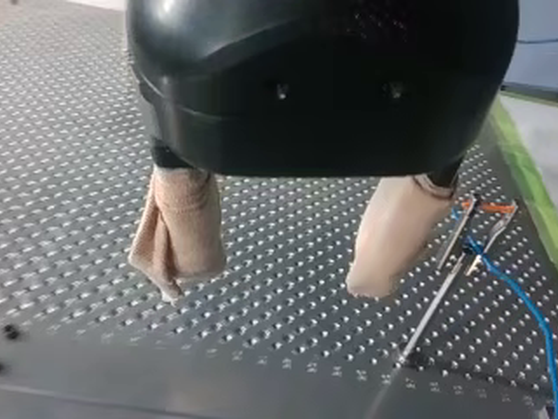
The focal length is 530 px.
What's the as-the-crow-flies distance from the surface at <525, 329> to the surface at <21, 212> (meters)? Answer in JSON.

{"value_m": 0.476}

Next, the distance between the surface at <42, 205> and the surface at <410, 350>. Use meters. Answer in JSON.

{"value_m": 0.355}

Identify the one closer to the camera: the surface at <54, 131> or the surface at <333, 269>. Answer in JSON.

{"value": "surface at <333, 269>"}

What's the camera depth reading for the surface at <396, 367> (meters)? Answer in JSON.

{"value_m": 0.431}

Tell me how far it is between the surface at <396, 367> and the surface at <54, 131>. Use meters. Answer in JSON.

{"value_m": 0.438}

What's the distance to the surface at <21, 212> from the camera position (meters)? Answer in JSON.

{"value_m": 0.481}

